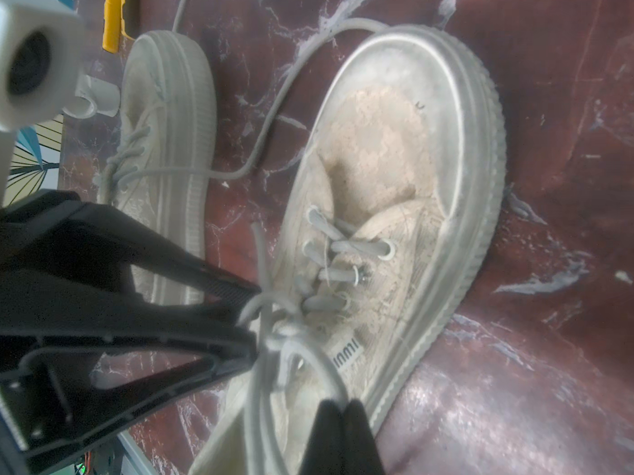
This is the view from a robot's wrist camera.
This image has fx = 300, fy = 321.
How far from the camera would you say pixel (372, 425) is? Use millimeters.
161
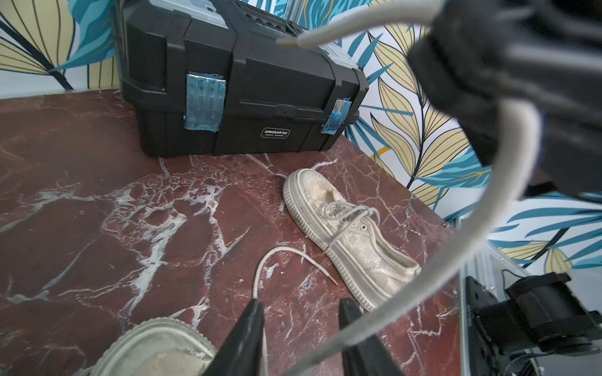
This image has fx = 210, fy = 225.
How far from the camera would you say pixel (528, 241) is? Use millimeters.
563
